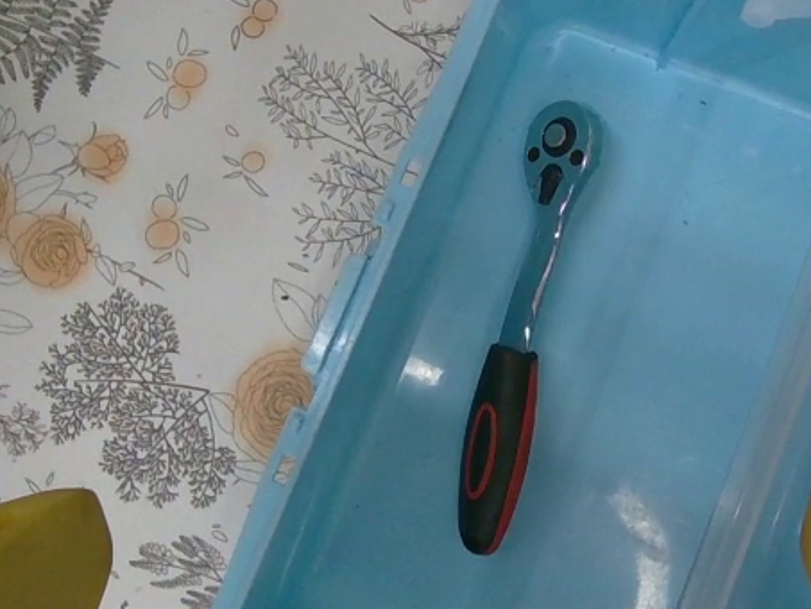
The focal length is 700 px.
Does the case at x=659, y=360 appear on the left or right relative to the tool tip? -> Right
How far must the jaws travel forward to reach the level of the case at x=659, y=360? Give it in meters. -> Approx. 0.129 meters
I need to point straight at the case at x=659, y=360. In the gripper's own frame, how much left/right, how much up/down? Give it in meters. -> Right: 0.072 meters, then down: 0.062 meters
